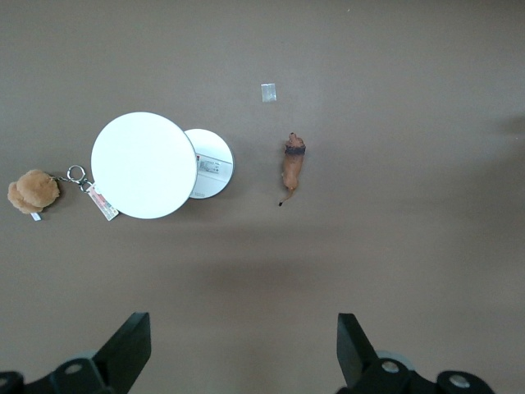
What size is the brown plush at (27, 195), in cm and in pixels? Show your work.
True size ≈ 7.6 cm
Endpoints: (14, 205), (52, 178)
Size in pixels = √((52 − 14)² + (205 − 178)²) = 47 px
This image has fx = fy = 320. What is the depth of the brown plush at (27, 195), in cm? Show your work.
Depth = focal length × true size / size in pixels = 320 × 7.6 / 47 = 51.7 cm
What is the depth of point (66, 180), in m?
0.57
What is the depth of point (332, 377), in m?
0.64
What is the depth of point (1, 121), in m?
0.55
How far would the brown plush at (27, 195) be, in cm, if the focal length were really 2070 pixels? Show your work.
Depth = focal length × true size / size in pixels = 2070 × 7.6 / 47 = 334.7 cm
